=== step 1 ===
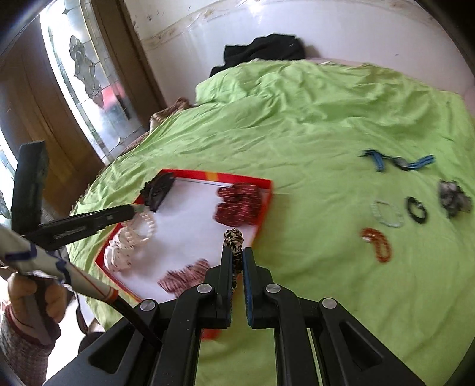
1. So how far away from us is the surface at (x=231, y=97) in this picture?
56.8 centimetres.
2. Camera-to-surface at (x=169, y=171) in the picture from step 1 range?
39.6 centimetres.
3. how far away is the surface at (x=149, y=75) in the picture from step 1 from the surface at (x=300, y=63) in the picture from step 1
98.7 centimetres.
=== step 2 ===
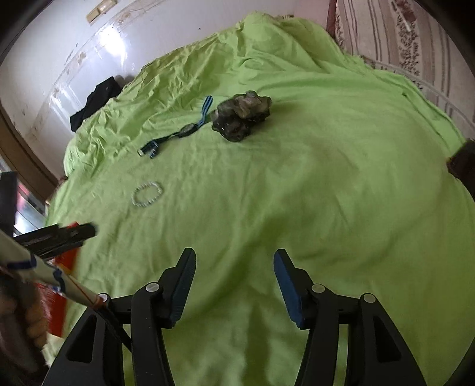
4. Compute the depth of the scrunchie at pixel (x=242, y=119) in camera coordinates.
22.5 centimetres.
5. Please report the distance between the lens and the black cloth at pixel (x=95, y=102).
51.4 centimetres.
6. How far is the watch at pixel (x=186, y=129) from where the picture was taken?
36.4 centimetres.
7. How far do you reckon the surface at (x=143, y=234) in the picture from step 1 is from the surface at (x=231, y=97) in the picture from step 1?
53.2 centimetres.
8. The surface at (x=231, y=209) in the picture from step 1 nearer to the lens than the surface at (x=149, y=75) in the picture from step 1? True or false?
True.
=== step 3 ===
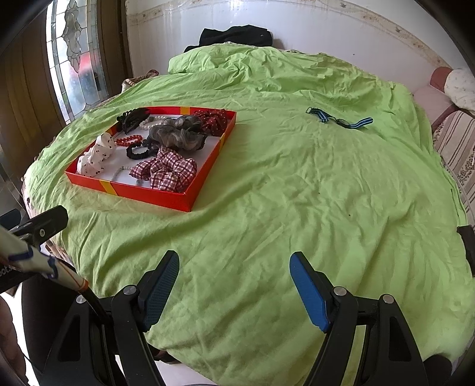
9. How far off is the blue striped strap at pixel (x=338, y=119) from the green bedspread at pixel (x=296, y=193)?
38.2 centimetres.
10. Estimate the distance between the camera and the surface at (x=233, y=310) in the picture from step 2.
12.0 centimetres.
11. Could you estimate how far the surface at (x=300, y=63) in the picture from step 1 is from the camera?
42.0 centimetres.
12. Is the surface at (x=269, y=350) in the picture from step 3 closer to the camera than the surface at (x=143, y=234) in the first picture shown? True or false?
True.
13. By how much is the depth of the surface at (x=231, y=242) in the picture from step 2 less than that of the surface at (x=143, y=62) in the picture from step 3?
70.8 centimetres.
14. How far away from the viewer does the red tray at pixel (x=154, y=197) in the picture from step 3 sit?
20.1 centimetres.
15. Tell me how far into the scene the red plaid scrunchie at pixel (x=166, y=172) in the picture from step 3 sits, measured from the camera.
21.1 centimetres.
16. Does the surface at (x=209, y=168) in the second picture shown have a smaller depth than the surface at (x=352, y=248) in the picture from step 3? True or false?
False.
